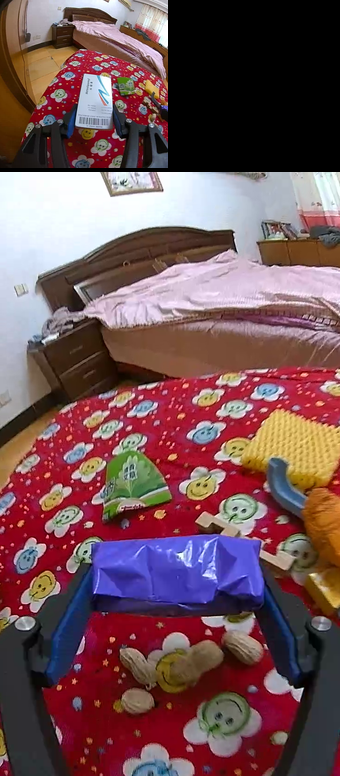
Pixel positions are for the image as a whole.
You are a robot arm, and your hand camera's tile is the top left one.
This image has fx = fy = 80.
- gripper aperture needed for the white medicine box at pixel column 96, row 98?
Options: 2.4 cm | 3.4 cm | 4.8 cm
- 4.8 cm
- What distance is the red smiley-face tablecloth at pixel column 65, row 93 from the camera at?
Options: 5.9 cm | 34.9 cm | 19.3 cm | 10.7 cm
- 19.3 cm
